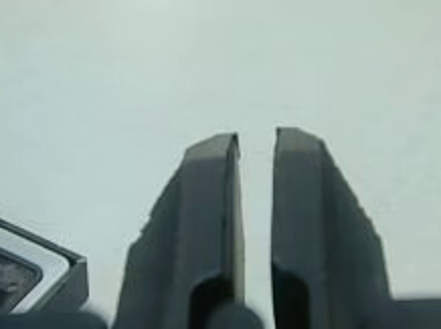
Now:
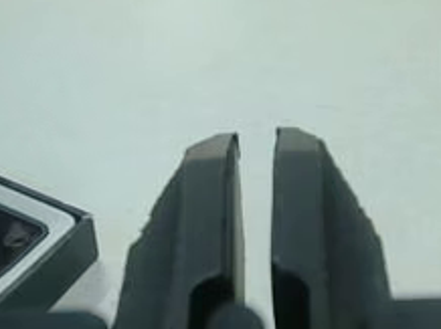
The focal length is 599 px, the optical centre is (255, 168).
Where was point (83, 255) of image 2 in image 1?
[78, 296]
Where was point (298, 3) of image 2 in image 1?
[277, 34]
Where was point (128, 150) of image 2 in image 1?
[114, 184]
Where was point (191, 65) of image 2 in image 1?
[174, 96]
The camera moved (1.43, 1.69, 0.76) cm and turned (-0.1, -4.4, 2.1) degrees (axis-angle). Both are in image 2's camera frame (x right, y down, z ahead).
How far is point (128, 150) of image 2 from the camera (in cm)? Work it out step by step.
Same point in image 1: (114, 184)
Lens distortion: small
Corrected for the turn = (114, 184) rotated by (0.1, 4.4, -2.1) degrees = (162, 187)
Disparity in y = 187 - 150 = 37 px
Pixels from centre = 187 - 168 = 19 px
Depth = (focal length * move down - pixels from centre * move ahead) / disparity = (599 * 1.69 - 19 * 0.76) / 37 = (1012.31 - 14.44) / 37 = 997.87 / 37 = 27.0 cm
